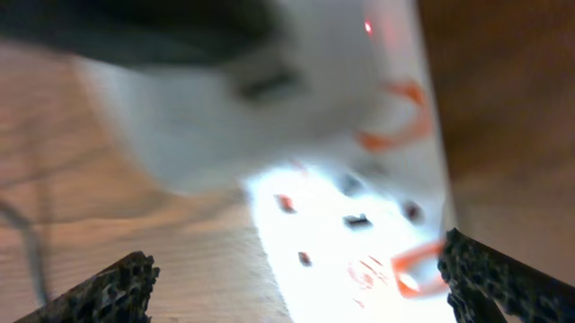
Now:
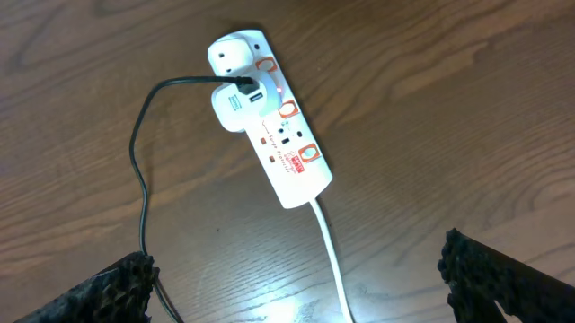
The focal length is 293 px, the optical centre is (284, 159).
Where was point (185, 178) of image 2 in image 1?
[110, 210]
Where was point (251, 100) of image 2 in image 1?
[240, 94]
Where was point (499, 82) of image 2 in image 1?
out of view
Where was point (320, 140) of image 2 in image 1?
[460, 210]
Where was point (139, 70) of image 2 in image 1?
out of view
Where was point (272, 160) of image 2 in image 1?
[305, 260]
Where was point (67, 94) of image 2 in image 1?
out of view
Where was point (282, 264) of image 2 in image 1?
out of view
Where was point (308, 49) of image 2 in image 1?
out of view
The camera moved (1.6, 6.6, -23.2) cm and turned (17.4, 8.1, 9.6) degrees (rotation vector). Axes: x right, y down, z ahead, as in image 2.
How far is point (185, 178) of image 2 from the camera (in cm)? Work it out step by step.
Match in image 1: (110, 210)
Lens distortion: small
Corrected for the turn = (110, 210) rotated by (-17.4, -8.1, -9.6) degrees = (41, 363)
Shift in y = 363 - 178 = 185 px
Pixels from centre = 363 - 159 = 204 px
Depth = (focal length × move down - pixels from centre × move ahead) / shift = (293 × 6.6 - 204 × (-23.2)) / 185 = (1933.8 - (-4732.8)) / 185 = 6666.6 / 185 = 36.0 cm
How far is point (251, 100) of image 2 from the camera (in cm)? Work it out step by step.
Match in image 1: (240, 94)
Lens distortion: small
Corrected for the turn = (240, 94) rotated by (-17.4, -8.1, -9.6) degrees = (194, 195)
Shift in y = 195 - 100 = 95 px
Pixels from centre = 195 - 159 = 36 px
Depth = (focal length × move down - pixels from centre × move ahead) / shift = (293 × 6.6 - 36 × (-23.2)) / 95 = (1933.8 - (-835.2)) / 95 = 2769 / 95 = 29.1 cm
